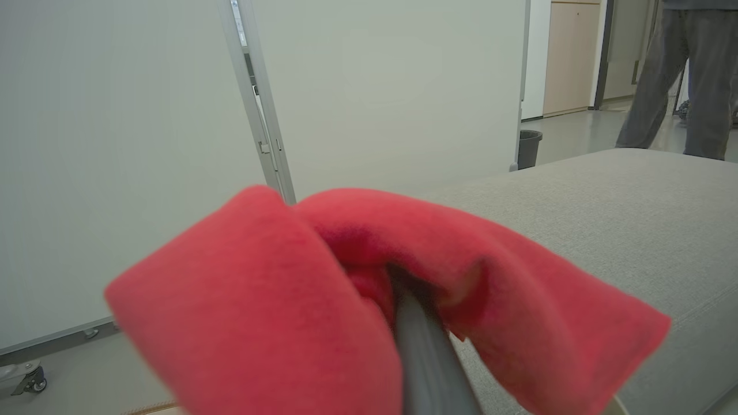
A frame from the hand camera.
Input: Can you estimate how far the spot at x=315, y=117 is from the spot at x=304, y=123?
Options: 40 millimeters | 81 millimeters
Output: 40 millimeters
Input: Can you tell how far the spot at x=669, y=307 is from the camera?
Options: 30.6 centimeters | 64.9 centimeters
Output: 30.6 centimeters
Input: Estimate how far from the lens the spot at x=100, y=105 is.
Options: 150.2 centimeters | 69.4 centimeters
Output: 69.4 centimeters
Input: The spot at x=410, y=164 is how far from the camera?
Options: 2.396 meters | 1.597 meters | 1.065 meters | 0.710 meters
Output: 1.065 meters
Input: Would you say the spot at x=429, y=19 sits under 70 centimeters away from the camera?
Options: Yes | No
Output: No
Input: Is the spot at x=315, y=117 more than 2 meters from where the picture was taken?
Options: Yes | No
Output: No
